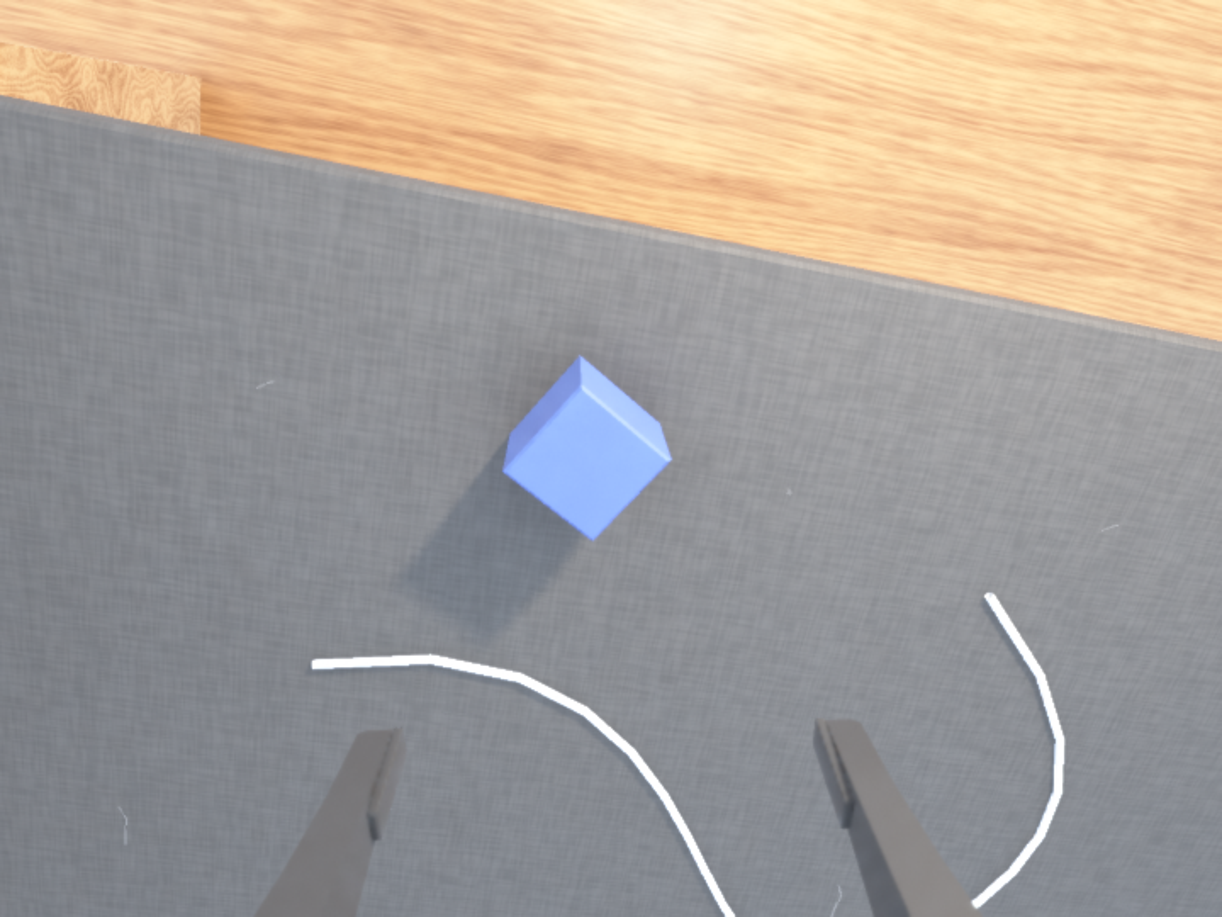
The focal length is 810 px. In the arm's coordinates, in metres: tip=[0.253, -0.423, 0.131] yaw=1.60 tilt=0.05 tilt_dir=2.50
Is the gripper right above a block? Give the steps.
Block: at (586, 449)
Where the gripper would land: (589, 445)
Gap right in the image ≈ -0.001 m
Gap up in the image ≈ -0.002 m
Image right, in the arm's axes = (cos(yaw), sin(yaw)) = (cos(1.60), sin(1.60)) = (-0.029, 1.000)
Image up, in the arm's axes = (-sin(yaw), cos(yaw)) = (-1.000, -0.029)
Move = gap right × image right + gap up × image up = -0.001 × (-0.029, 1.000) + (-0.002) × (-1.000, -0.029) = (0.002, -0.001) m
Goal = tip + move = (0.253, -0.423) + (0.002, -0.001) = (0.255, -0.424) m
Length of the move = √(0.002² + (-0.001)²) = 0.002 m
Lined up (within 0.02 m)? 0.002 < 0.02, so yes
